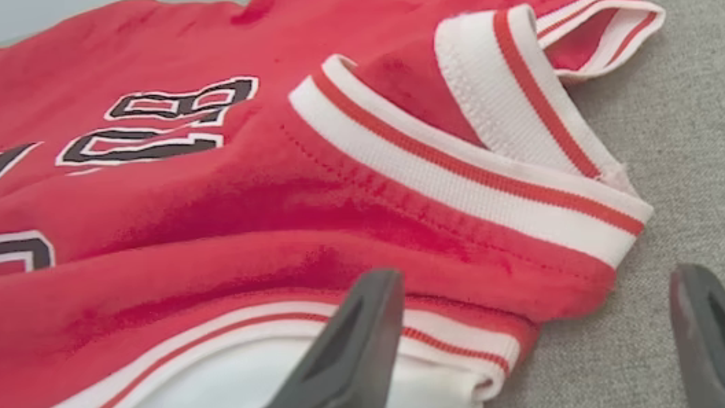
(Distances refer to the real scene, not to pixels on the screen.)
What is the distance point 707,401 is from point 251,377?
0.348 ft

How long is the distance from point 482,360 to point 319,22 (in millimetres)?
189

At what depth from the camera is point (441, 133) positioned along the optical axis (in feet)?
0.52

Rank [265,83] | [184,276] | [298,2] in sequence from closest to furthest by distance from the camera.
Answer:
[184,276] → [265,83] → [298,2]

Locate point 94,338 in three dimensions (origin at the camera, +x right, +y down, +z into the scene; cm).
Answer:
(-6.4, 3.4, 18.5)

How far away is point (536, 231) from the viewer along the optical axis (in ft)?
0.49

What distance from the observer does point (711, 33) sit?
21.5cm

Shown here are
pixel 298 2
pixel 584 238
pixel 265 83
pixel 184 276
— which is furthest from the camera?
pixel 298 2

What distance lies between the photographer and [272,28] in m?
0.31

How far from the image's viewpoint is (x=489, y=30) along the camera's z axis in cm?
15.4

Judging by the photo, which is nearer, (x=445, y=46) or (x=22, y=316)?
(x=445, y=46)

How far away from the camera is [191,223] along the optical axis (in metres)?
0.19

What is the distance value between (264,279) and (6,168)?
0.15 metres

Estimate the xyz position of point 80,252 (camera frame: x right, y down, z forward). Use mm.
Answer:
(-71, 13, 201)

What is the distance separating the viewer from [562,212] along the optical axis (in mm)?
150

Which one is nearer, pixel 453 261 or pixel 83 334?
pixel 453 261

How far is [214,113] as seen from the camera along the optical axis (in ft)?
0.85

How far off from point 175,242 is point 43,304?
0.111 ft

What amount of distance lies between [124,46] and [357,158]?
224 millimetres

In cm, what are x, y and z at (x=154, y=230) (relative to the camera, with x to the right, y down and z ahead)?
(-5.0, 0.7, 19.1)

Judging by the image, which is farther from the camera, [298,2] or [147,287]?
[298,2]

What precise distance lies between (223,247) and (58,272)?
0.144 feet

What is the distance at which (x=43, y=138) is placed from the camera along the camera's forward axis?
0.30m
